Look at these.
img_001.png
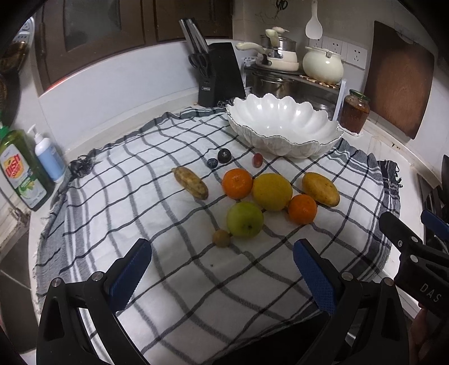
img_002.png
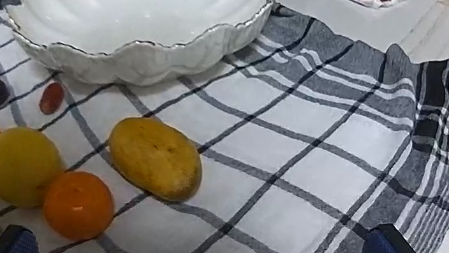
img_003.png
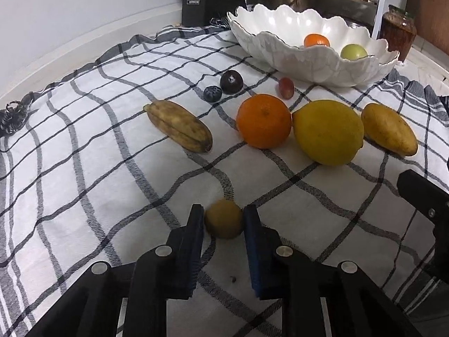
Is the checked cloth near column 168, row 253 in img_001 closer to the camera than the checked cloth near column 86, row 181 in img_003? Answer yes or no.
no
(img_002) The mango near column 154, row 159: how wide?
4.9 cm
